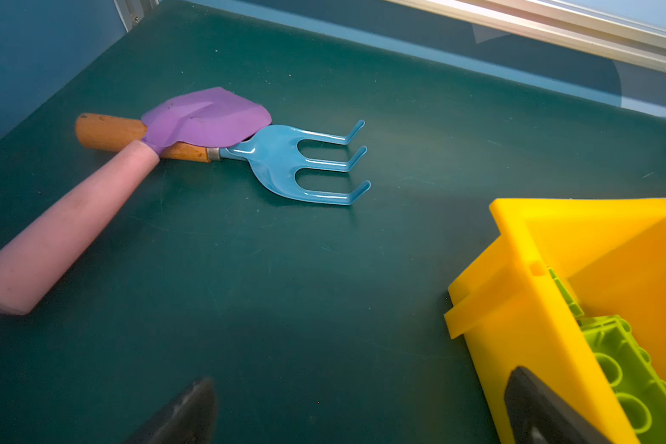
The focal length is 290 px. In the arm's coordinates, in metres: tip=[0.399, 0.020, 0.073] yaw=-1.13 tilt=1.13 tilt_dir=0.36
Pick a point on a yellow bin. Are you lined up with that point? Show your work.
Yellow bin: pixel (641, 266)
Where the gripper would land if lowered straight down: (331, 405)
Gap right in the image ~ 0.171 m
Gap up in the image ~ 0.061 m
Image right, in the arm's axes = (cos(yaw), sin(yaw)) = (cos(-1.13), sin(-1.13)) = (0.427, -0.904)
Image up, in the arm's axes = (-sin(yaw), cos(yaw)) = (0.904, 0.427)
Move = gap right * image right + gap up * image up = 0.171 * (0.427, -0.904) + 0.061 * (0.904, 0.427) = (0.128, -0.129) m
New position = tip + move = (0.399, 0.020) + (0.128, -0.129) = (0.527, -0.109) m
Length of the move = sqrt(0.128**2 + (-0.129)**2) = 0.182 m
Lined up (within 0.02 m)? 0.182 >= 0.02, so no
